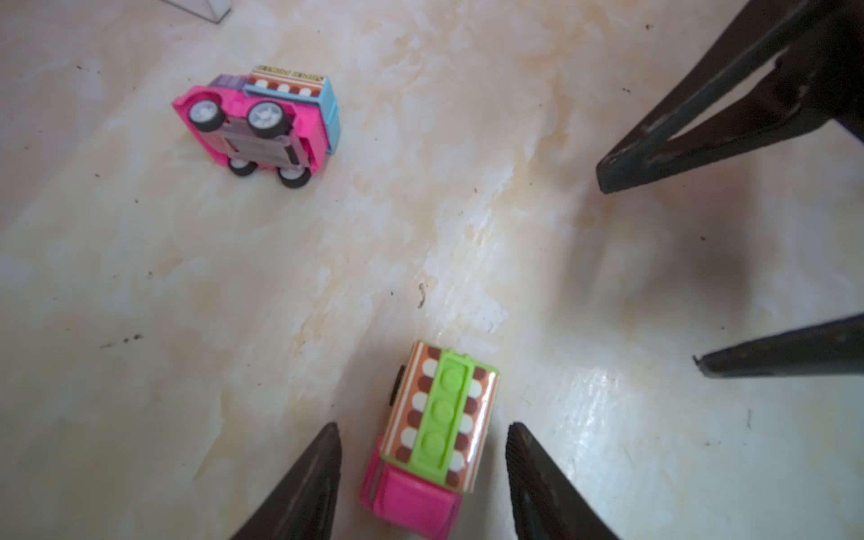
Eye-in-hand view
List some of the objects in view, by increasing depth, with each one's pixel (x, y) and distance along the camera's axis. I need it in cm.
- pink toy truck: [428, 454]; 8.0 cm
- pink toy truck: [286, 122]; 10.8 cm

